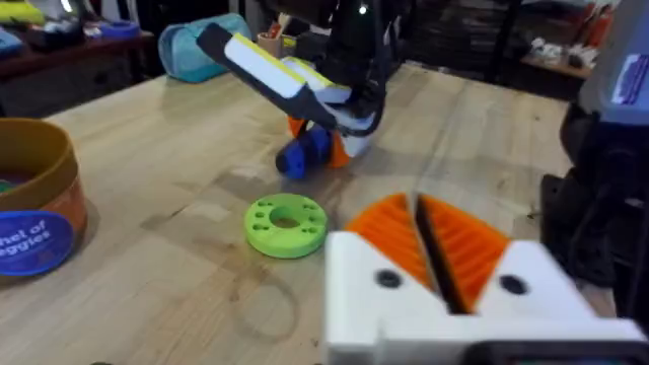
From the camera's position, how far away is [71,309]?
31.4 cm

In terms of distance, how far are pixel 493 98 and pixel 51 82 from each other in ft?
8.969

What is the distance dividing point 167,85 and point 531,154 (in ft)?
2.183

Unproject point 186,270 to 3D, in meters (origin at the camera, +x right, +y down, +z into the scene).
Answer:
(-0.132, 0.082, 0.359)

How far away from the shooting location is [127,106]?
617 millimetres

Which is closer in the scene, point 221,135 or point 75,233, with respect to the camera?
point 75,233

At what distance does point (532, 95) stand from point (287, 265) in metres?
0.756

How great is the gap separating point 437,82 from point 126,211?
28.01 inches

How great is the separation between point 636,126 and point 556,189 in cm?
19.1

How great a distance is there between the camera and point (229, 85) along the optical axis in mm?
733

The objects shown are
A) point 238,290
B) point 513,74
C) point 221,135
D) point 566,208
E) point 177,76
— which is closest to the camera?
point 238,290

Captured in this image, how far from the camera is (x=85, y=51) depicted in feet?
3.626

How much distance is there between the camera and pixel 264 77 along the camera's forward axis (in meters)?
0.348

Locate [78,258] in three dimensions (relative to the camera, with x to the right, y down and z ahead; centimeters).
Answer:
(-23.6, 7.0, 35.8)

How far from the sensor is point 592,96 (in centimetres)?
36.0

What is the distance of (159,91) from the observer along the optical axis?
676mm

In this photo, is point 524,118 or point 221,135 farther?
point 524,118

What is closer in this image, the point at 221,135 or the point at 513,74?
the point at 221,135

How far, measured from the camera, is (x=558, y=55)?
1568 mm

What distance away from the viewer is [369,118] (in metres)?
0.440

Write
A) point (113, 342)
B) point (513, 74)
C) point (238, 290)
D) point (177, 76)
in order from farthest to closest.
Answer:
point (513, 74)
point (177, 76)
point (238, 290)
point (113, 342)

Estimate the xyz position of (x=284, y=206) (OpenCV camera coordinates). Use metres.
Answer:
(-0.042, 0.023, 0.415)

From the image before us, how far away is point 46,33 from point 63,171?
0.968m
